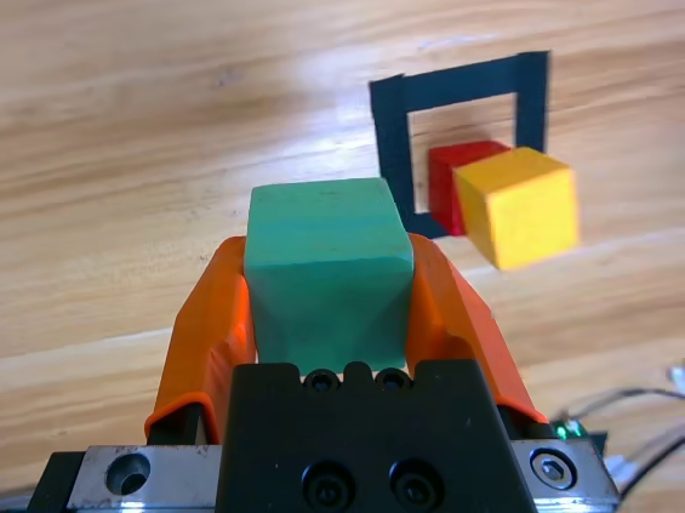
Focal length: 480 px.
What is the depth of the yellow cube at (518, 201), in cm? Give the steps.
Actual span ≈ 5.3 cm
Endpoints: (503, 153), (538, 259)
Span in pixels = sqrt((538 - 503)^2 + (259 - 153)^2) = 112 px
Depth = focal length * actual span / span in pixels = 480 * 5.3 / 112 = 22.7 cm
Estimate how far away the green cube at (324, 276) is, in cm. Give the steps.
Actual span ≈ 3.9 cm
Endpoints: (247, 282), (412, 271)
Span in pixels = sqrt((412 - 247)^2 + (282 - 271)^2) = 165 px
Depth = focal length * actual span / span in pixels = 480 * 3.9 / 165 = 11.3 cm
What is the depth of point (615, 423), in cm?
38.1
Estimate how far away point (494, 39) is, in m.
0.256
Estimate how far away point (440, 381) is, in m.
0.076
